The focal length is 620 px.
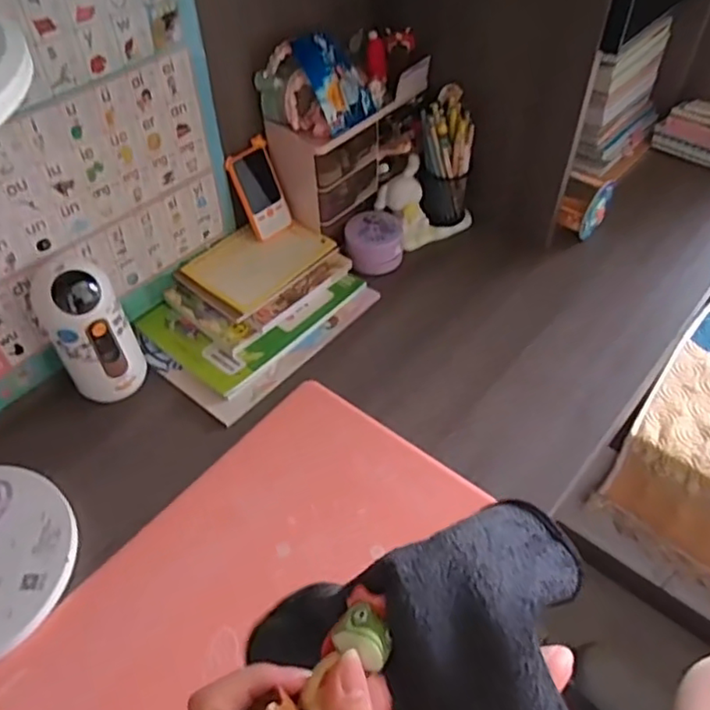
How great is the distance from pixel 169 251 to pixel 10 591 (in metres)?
0.419

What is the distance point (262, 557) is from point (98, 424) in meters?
0.274

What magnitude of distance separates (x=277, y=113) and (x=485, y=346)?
393mm

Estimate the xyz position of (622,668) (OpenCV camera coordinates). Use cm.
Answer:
(49.4, 57.9, 114.7)

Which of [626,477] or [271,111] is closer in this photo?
[271,111]

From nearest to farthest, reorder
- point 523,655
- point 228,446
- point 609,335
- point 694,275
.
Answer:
point 523,655 < point 228,446 < point 609,335 < point 694,275

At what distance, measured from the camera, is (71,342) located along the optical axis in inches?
25.94

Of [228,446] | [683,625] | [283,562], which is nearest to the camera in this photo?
[283,562]

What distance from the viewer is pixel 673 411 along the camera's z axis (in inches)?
40.63

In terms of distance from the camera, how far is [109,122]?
646mm

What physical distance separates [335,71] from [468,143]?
0.198 meters

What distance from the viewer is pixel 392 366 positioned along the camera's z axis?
2.590 feet

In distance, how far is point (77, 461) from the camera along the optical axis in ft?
2.326

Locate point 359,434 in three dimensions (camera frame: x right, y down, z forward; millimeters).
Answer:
(5, 90, 695)

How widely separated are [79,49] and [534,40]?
50.8cm

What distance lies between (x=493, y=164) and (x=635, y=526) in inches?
27.87

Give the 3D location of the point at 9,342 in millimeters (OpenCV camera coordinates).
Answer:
(-377, -13, 679)

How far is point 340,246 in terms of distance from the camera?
0.869 meters

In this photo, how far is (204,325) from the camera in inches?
31.12

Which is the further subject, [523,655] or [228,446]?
[228,446]

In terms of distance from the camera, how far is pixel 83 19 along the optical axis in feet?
1.874

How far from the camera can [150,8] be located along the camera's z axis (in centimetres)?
61.8
